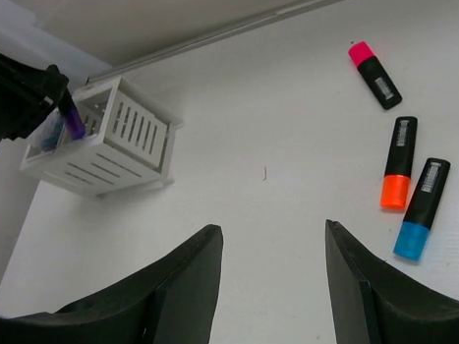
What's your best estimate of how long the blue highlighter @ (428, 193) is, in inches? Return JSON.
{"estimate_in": 4.1}
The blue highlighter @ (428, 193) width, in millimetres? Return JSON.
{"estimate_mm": 25}
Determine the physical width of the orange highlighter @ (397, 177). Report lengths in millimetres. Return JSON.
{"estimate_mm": 26}
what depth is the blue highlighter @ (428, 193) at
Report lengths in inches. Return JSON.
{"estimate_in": 14.9}
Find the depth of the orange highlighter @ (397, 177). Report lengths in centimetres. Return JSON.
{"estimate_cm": 39.9}
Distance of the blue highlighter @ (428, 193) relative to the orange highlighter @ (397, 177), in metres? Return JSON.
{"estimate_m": 0.035}
